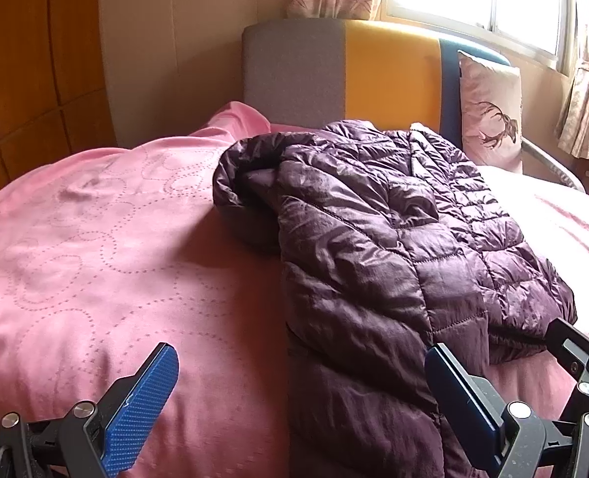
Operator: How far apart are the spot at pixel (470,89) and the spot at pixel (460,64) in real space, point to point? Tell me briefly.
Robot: Just about 11.4 centimeters.
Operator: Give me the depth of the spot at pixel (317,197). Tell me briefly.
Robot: Roughly 25.6 centimeters from the viewpoint.
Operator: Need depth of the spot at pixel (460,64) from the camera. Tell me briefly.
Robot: I'd estimate 90.2 centimeters.
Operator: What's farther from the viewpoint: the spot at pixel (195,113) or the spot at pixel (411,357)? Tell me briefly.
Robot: It's the spot at pixel (195,113).
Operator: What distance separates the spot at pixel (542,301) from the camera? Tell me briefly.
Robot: Its depth is about 20.4 centimeters.
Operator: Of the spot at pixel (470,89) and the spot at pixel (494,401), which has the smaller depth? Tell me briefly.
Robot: That's the spot at pixel (494,401).
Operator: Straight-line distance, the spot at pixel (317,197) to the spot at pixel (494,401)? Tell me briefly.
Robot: Roughly 21.1 centimeters.
